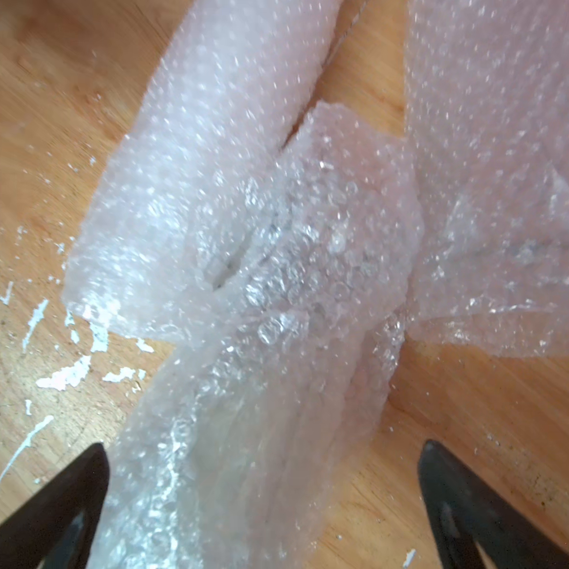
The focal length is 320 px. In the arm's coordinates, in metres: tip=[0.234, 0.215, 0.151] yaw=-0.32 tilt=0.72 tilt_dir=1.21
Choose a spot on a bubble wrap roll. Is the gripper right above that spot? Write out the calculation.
Bubble wrap roll: pixel (175, 206)
Where the gripper would land: (259, 406)
Offset right in the picture: about -0.045 m
Offset up in the picture: about 0.098 m
Picture right, in the arm's axes = (cos(yaw), sin(yaw)) = (cos(-0.32), sin(-0.32)) = (0.949, -0.315)
Picture up, in the arm's axes = (-sin(yaw), cos(yaw)) = (0.315, 0.949)
Move = offset right * picture right + offset up * picture up = -0.045 * (0.949, -0.315) + 0.098 * (0.315, 0.949) = (-0.012, 0.107) m
New position = tip + move = (0.234, 0.215) + (-0.012, 0.107) = (0.222, 0.322) m
Distance to move = sqrt((-0.012)^2 + 0.107^2) = 0.108 m
Lined up (within 0.02 m)? 0.108 >= 0.02, so no
